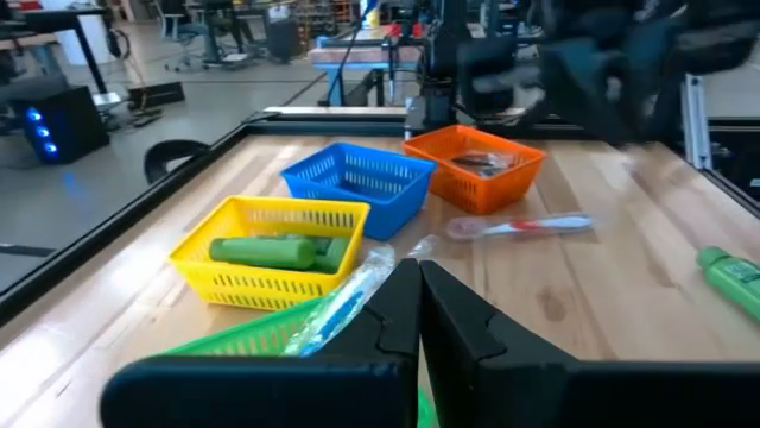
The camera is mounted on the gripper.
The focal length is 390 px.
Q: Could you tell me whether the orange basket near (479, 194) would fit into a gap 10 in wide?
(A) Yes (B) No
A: A
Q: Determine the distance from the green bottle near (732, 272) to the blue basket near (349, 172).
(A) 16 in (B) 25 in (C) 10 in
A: A
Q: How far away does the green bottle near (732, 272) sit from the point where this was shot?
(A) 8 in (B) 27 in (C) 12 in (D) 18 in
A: C
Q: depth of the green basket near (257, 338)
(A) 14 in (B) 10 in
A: B
